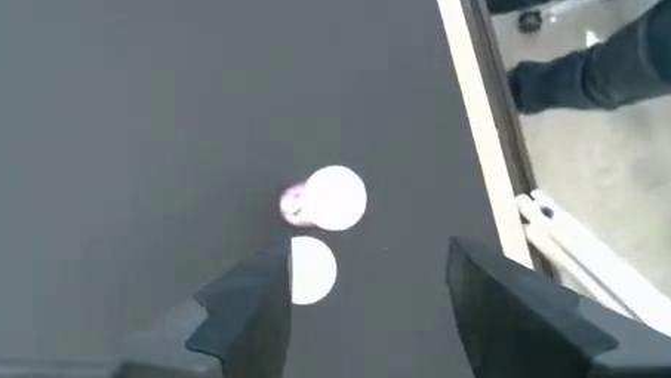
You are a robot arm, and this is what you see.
**Question:** Depth to the surface at column 526, row 320, please. Answer in a sentence.
**Answer:** The surface at column 526, row 320 sits 2.8 inches from the camera.

**Question:** If I'm looking through this camera, how far away is the surface at column 237, row 52? Answer in a sentence.
**Answer:** From where the picture was taken, the surface at column 237, row 52 is about 9.9 inches away.

**Question:** farther from camera: the surface at column 68, row 227 or the surface at column 498, row 122? Answer in a sentence.
**Answer:** Looking at the surface at column 68, row 227 and the surface at column 498, row 122, the one further back is the surface at column 498, row 122.

**Question:** Let me know the depth of the surface at column 135, row 107. Answer in a sentence.
**Answer:** The depth at the surface at column 135, row 107 is 9.1 inches.

**Question:** Next, the distance between the surface at column 135, row 107 and the surface at column 526, row 320. Answer in a sentence.
**Answer:** The surface at column 135, row 107 and the surface at column 526, row 320 sit about 8.4 inches from each other.

**Question:** Along the viewing direction, how far away is the surface at column 419, row 40? Answer in a sentence.
**Answer:** The distance between the lens and the surface at column 419, row 40 is 11.5 inches.

